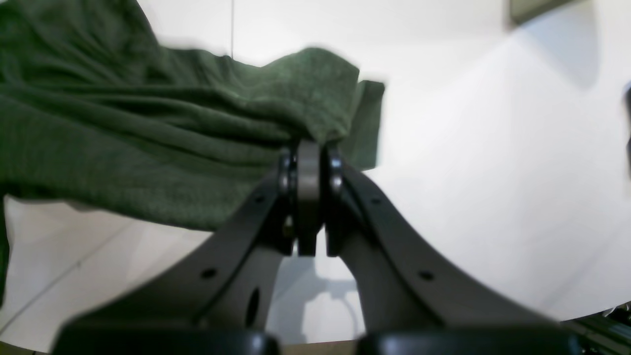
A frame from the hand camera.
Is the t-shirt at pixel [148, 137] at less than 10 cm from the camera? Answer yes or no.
No.
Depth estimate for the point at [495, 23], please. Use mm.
335 mm.
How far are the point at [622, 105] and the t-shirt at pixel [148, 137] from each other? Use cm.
Looks like 61.8 cm.
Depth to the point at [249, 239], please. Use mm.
68 mm, roughly.
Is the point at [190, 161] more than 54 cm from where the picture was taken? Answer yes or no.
No.
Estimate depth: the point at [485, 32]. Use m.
0.333 m from the camera.
